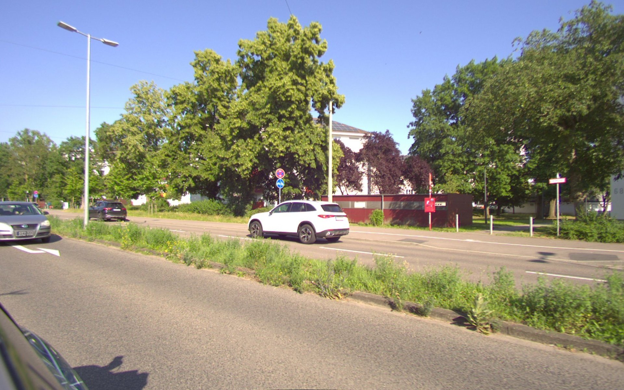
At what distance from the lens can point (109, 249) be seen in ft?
31.6

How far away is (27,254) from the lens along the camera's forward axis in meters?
8.87

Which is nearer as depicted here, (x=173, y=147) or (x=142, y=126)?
(x=173, y=147)

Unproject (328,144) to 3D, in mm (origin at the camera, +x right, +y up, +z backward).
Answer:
(1720, 3842, -26109)

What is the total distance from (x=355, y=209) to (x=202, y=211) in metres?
24.1

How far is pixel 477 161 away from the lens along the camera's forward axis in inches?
1739

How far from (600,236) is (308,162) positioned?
18.9m

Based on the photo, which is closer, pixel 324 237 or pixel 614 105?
pixel 324 237

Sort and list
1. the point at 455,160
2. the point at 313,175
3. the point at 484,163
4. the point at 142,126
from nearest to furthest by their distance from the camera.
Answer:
the point at 313,175 < the point at 142,126 < the point at 484,163 < the point at 455,160

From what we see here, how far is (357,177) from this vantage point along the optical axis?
35830 millimetres

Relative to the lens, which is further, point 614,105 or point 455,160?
point 455,160

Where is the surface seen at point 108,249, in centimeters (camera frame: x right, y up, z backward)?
(-603, -164, -984)

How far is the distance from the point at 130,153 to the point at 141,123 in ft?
23.6

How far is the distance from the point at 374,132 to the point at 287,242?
27.0 m

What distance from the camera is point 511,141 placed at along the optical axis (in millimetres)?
47434

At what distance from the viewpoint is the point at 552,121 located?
558 inches

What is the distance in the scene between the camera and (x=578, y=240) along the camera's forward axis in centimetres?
1320

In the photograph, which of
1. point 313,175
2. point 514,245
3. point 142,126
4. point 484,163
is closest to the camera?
point 514,245

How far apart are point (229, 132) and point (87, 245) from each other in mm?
17028

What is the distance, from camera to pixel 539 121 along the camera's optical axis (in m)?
14.4

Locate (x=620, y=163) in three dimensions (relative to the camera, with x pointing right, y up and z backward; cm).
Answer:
(1321, 124, -1368)

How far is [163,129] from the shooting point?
148ft

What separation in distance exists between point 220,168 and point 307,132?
27.0ft
